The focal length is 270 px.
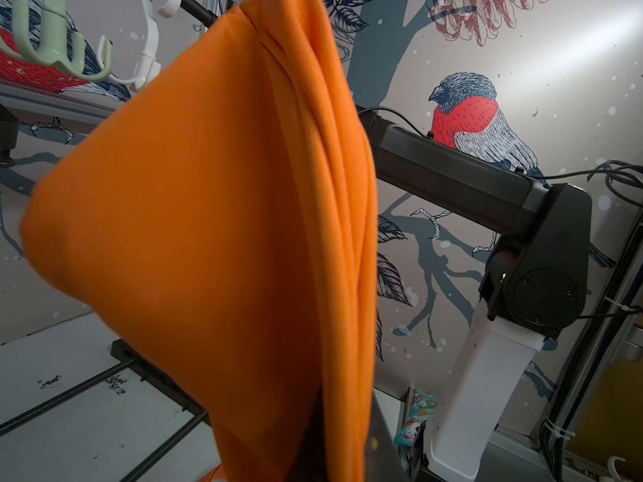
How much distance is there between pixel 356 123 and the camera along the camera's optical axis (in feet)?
0.259

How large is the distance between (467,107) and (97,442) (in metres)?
0.794

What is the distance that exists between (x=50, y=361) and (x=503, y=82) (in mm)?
952

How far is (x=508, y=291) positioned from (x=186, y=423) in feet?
1.671

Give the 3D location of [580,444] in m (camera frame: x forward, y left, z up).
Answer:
(0.532, -0.544, -0.400)

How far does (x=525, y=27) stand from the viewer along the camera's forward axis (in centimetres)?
44.3

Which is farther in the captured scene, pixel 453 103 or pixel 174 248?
pixel 453 103

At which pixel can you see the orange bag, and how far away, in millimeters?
(210, 209), 92 millimeters

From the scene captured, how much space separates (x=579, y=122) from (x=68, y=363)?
1.007 meters

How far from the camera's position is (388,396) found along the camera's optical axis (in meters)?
0.612

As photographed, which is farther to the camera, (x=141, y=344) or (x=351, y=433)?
(x=141, y=344)

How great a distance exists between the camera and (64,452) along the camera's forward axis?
404 millimetres

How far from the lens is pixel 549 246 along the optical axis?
0.707 ft

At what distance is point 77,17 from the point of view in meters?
0.522

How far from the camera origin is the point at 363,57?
1.795 feet

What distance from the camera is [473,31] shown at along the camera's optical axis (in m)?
0.469

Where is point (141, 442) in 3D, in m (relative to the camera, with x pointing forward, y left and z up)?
(0.432, 0.266, -0.280)

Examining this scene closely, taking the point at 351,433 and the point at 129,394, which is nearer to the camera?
the point at 351,433
